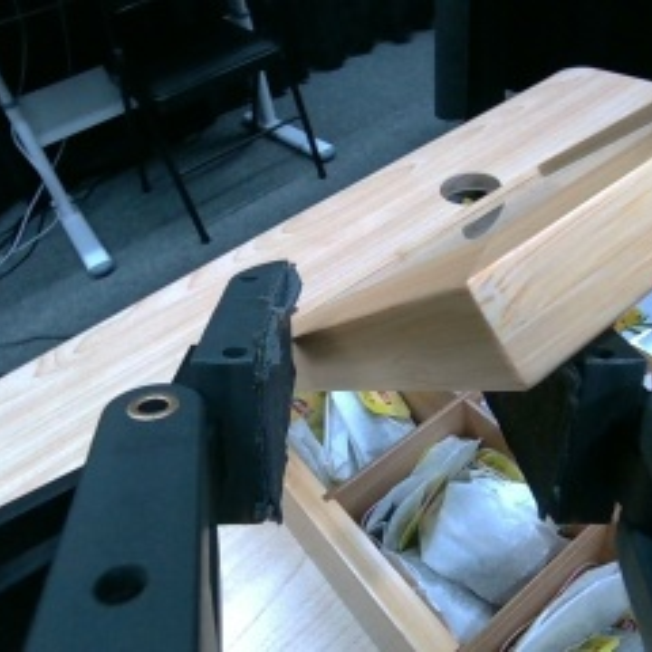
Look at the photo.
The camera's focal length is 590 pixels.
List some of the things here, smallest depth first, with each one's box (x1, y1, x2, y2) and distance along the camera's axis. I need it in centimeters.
white printed packet: [418, 473, 565, 606]; 20.8 cm
white printed packet: [326, 391, 416, 470]; 26.0 cm

